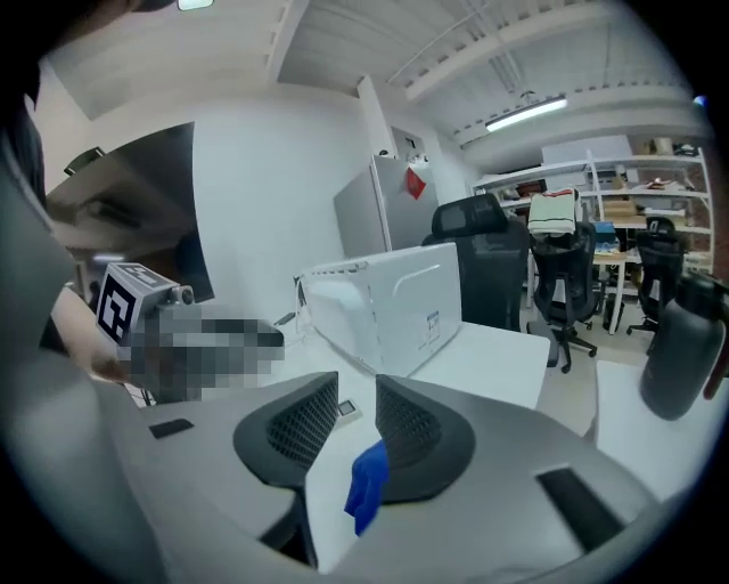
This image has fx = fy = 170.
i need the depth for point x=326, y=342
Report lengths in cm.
58.6
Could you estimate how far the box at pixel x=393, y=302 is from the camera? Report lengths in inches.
11.6
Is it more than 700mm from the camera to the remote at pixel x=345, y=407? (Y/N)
N.
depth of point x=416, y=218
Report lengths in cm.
91.3
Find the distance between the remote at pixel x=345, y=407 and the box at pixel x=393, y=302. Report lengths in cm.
22.0
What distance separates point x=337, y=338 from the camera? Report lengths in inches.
16.4
